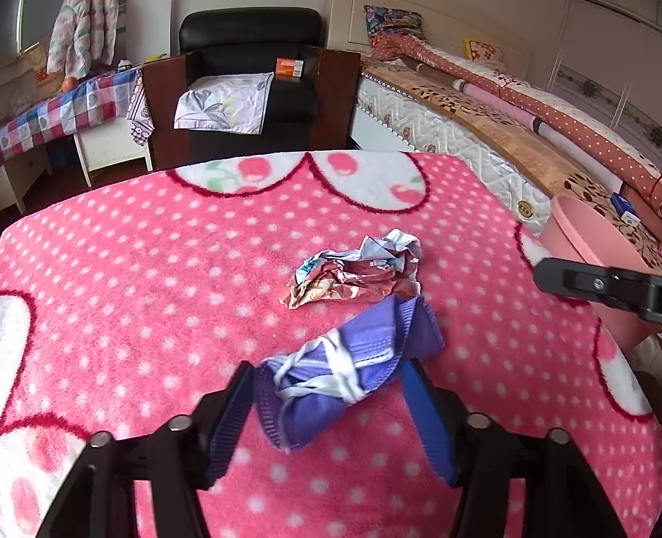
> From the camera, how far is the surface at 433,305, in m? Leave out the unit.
0.172
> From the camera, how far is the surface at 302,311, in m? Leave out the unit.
0.157
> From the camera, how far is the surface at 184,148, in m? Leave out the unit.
1.111
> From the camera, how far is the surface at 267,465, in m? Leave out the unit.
0.099
